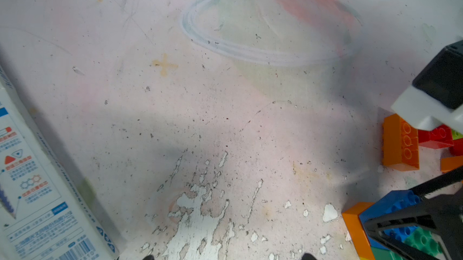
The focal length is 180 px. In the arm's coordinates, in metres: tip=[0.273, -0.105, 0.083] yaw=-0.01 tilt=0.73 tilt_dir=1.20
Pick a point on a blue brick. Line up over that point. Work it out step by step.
Blue brick: at (388, 204)
Where the gripper would land: (203, 229)
Offset right in the picture ≈ 0.178 m
Offset up in the picture ≈ 0.019 m
Picture right, in the arm's axes = (cos(yaw), sin(yaw)) = (cos(-0.01), sin(-0.01)) = (1.000, -0.010)
Picture up, in the arm's axes = (-sin(yaw), cos(yaw)) = (0.010, 1.000)
Move = offset right · picture right + offset up · picture up = 0.178 · (1.000, -0.010) + 0.019 · (0.010, 1.000) = (0.178, 0.017) m
New position = tip + move = (0.273, -0.105) + (0.178, 0.017) = (0.451, -0.088) m
Length of the move = √(0.178² + 0.017²) = 0.179 m
Lined up to begin with (within 0.02 m)? 0.179 ≥ 0.02, so no
